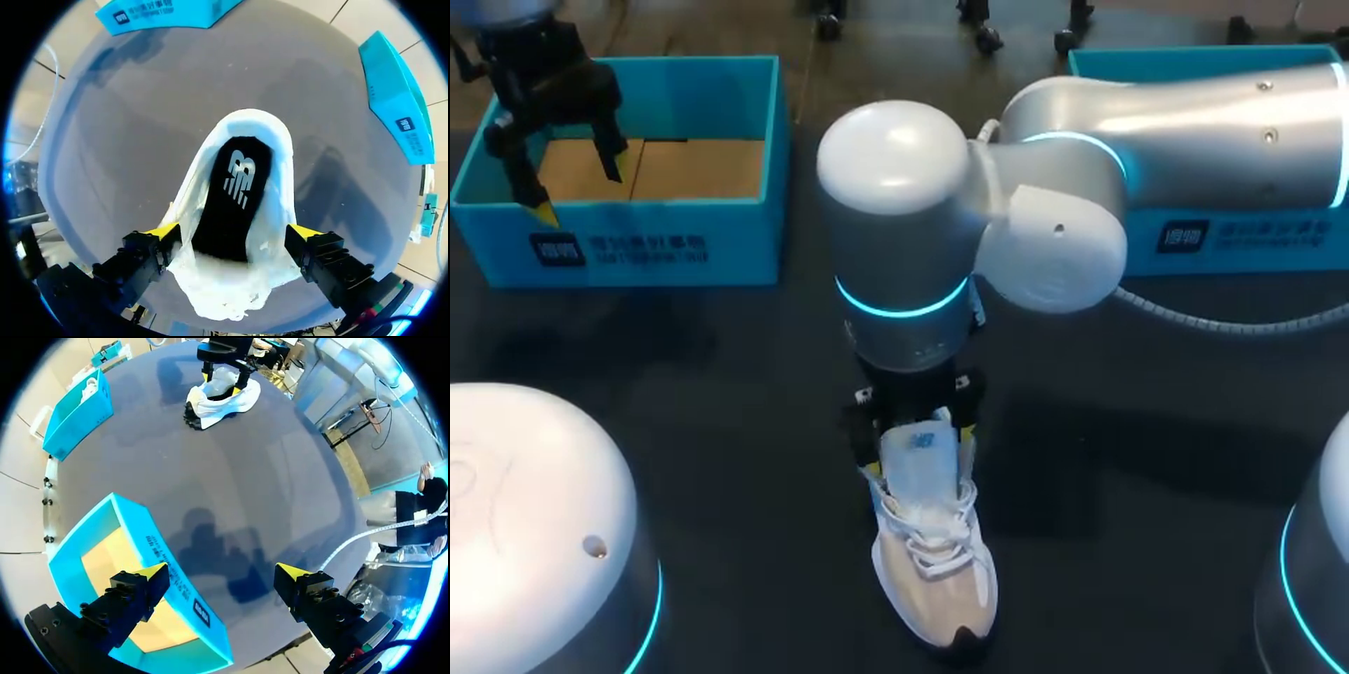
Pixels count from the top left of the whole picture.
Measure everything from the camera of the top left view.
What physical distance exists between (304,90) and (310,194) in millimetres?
174

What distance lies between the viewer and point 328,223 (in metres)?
0.209

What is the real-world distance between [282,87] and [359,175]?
0.736 ft

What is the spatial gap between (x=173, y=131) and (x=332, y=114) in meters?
0.268

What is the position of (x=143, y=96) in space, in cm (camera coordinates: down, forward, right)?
(-12.8, 18.9, -15.3)

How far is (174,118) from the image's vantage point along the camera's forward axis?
0.193 m

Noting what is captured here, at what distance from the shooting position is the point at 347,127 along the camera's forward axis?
0.690 ft

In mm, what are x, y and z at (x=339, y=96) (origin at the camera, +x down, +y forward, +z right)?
(-152, 210, 210)

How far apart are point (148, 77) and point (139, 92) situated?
31 millimetres

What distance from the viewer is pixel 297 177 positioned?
0.669 ft

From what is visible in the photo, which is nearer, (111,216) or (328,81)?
(111,216)

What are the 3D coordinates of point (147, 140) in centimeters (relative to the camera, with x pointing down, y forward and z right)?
(-4.7, 19.1, -13.0)

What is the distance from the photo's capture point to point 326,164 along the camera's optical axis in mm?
207

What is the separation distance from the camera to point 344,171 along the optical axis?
0.210 metres

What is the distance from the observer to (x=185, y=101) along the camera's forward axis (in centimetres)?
19.4

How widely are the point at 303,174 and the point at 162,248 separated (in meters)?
0.202

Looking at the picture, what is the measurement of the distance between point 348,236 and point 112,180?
456 mm

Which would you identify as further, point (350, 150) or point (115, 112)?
point (350, 150)

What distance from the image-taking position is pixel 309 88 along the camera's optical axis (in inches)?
8.08

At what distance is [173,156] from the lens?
7.63 inches
